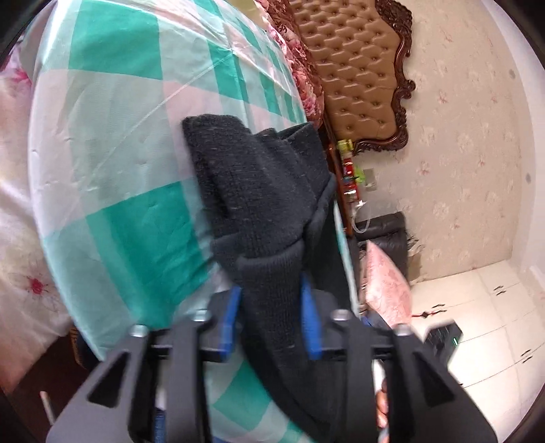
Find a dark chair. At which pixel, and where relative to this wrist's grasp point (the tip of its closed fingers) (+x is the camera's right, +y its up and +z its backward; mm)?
(388, 234), offset (846, -40, -1207)

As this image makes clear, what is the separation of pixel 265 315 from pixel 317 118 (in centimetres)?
109.9

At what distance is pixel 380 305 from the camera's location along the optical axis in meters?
0.89

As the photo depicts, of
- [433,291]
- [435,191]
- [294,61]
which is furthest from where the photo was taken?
[433,291]

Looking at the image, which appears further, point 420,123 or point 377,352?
point 420,123

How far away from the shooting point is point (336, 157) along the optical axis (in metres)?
1.11

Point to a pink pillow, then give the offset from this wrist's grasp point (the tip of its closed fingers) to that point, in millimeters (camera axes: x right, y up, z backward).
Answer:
(385,283), offset (606, -276, -836)

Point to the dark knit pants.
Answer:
(258, 190)

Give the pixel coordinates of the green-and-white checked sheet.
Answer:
[112, 136]

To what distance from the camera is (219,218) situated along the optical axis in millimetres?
109

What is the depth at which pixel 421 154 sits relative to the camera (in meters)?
1.22

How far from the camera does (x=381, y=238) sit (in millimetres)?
1332

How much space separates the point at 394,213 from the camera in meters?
1.40

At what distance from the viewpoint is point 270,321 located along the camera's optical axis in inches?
4.14

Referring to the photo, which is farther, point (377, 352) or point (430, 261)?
point (430, 261)

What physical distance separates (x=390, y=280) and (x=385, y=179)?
806mm

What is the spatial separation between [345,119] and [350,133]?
10.1 cm

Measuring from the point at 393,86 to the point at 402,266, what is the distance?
1.28 m

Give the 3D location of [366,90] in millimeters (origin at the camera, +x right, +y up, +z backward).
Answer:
(645, 908, -1098)

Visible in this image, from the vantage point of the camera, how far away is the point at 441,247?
1.45 m

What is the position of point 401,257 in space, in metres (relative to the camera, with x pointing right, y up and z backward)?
(0.936, -0.233, -1.280)
